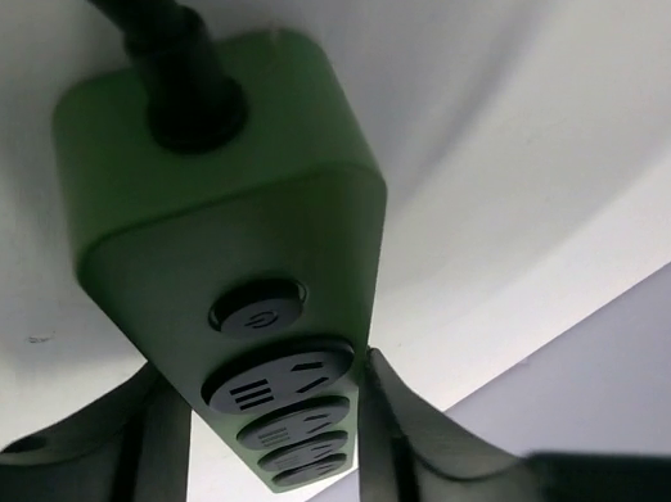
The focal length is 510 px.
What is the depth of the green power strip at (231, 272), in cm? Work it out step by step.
Physical size ≈ 4.3 cm
Edges: (103, 309), (382, 229)
Apparent size = √((382 - 103)² + (309 - 229)²) = 290 px
Depth = focal length · physical size / apparent size = 510 · 4.3 / 290 = 7.6 cm
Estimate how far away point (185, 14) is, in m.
0.06
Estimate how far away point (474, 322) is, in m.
0.22
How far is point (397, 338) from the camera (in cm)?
20.3
